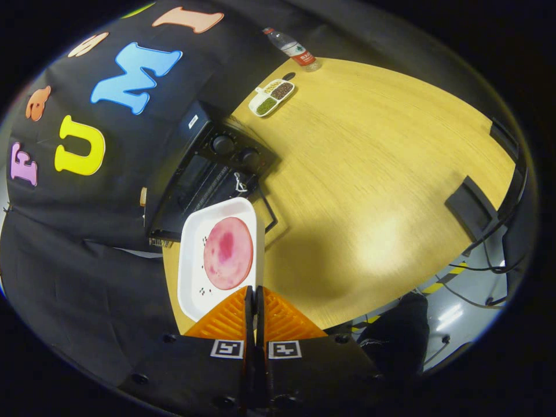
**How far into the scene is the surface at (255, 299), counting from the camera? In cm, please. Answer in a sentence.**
The camera is separated from the surface at (255, 299) by 12.0 cm.

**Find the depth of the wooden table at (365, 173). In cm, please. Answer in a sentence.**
The camera sees the wooden table at (365, 173) at a depth of 27.9 cm.

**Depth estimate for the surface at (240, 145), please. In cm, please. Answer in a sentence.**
In camera coordinates, the surface at (240, 145) has a depth of 30.8 cm.

